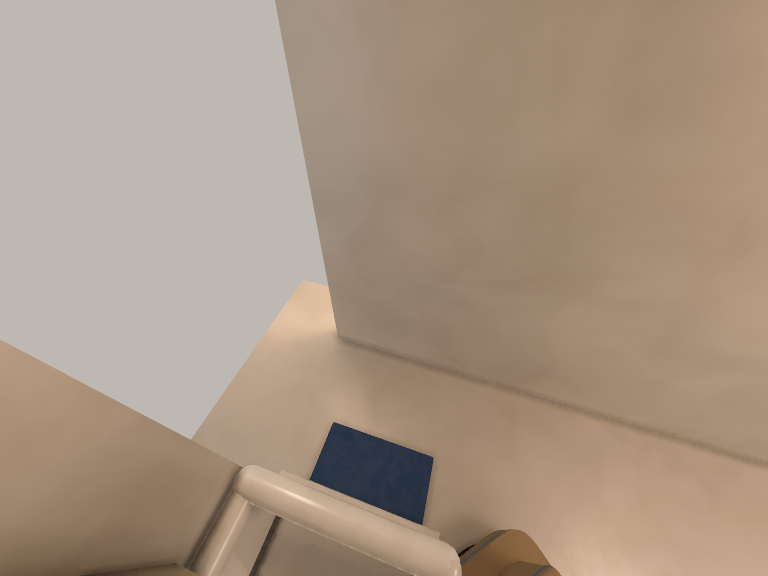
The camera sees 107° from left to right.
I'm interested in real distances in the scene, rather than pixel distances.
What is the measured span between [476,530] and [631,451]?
0.983 meters

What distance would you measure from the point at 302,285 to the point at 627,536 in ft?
7.739

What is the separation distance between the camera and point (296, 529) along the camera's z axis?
44.78 inches

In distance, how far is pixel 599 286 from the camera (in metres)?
1.052

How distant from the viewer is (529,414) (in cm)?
166.7

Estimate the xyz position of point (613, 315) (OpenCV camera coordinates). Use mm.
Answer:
(915, 110, 1127)

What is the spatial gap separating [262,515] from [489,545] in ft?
2.933

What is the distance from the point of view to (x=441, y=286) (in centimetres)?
130.5

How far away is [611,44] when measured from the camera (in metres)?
0.613

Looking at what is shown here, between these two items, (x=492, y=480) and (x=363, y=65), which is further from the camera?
(x=492, y=480)

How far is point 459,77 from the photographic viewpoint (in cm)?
73.4

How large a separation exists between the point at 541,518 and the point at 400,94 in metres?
1.877

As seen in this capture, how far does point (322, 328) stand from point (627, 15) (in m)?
1.925

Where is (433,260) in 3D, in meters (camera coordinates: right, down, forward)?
(0.211, -0.117, 1.207)

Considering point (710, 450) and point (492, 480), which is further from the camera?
point (710, 450)

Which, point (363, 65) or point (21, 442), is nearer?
point (21, 442)

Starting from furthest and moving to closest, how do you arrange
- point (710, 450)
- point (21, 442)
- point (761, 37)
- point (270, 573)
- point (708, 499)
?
1. point (710, 450)
2. point (708, 499)
3. point (270, 573)
4. point (761, 37)
5. point (21, 442)

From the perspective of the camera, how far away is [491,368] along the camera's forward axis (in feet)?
5.476

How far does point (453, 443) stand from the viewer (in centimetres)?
155.6

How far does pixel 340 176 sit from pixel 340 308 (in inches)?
33.42

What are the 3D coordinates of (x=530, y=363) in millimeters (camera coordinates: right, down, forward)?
(787, 406, 1519)

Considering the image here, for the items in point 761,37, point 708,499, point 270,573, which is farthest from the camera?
point 708,499

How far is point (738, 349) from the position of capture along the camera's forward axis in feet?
3.492
